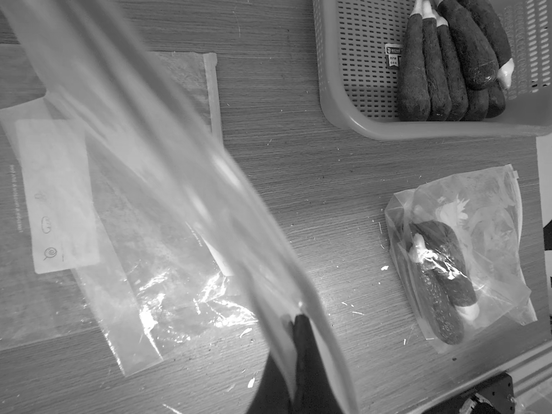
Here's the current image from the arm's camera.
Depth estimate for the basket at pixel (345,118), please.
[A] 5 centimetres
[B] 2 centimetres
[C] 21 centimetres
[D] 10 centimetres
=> [C] 21 centimetres
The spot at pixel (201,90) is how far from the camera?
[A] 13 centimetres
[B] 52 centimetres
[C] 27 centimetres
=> [C] 27 centimetres
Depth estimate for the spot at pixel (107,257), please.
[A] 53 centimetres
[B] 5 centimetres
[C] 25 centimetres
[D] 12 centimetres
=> [C] 25 centimetres
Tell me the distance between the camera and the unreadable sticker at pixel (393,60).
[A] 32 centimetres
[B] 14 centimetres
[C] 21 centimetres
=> [A] 32 centimetres
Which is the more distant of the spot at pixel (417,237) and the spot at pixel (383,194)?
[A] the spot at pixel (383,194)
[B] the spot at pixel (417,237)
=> [A] the spot at pixel (383,194)
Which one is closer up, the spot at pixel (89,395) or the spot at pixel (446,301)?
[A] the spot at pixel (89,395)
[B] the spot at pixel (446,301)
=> [A] the spot at pixel (89,395)
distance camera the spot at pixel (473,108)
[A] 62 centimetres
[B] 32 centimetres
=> [B] 32 centimetres
